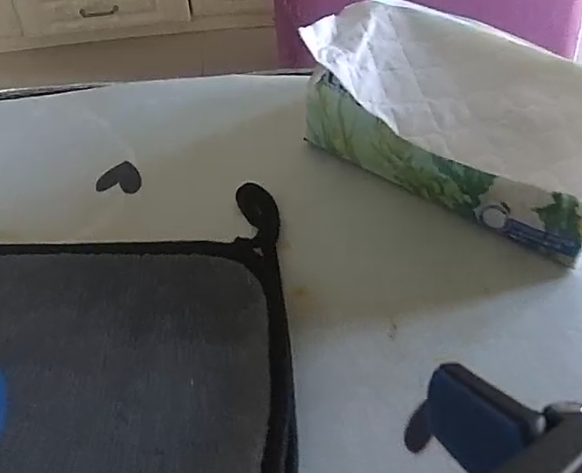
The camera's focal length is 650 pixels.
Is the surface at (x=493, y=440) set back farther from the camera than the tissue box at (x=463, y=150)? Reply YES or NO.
NO
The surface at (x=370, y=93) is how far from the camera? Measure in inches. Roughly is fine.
Approx. 12in
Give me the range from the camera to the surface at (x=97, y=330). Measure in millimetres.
Approx. 302mm
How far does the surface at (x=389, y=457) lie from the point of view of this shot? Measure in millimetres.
Approx. 269mm
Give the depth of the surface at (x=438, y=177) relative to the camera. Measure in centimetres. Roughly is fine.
Approx. 33cm
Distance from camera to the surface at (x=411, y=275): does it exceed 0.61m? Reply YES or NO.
NO
